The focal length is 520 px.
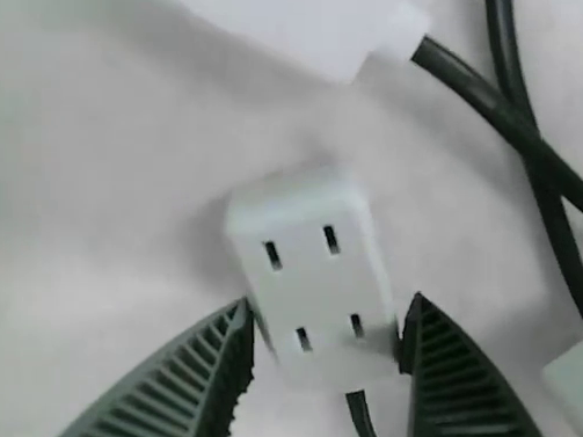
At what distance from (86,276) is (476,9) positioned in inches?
4.44

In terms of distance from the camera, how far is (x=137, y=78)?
11.7 cm

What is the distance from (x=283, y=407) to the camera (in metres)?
0.153

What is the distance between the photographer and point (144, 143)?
0.403ft

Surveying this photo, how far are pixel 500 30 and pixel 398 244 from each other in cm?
5.4

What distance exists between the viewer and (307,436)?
15.7 centimetres

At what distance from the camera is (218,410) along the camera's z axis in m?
0.098

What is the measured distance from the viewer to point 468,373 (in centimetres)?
9.1

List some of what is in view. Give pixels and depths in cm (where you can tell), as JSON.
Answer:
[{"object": "white outlet socket", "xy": [305, 263], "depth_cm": 11.3}, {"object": "black cord", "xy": [539, 147]}]

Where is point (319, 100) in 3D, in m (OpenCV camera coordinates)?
(0.006, -0.027, 0.120)

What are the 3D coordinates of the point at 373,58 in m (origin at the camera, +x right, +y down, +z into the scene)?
(0.018, -0.035, 0.116)

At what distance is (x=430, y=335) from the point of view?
10.6cm

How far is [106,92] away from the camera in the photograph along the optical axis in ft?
0.388

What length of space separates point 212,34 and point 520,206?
84 mm

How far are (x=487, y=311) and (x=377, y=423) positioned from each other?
0.047 metres
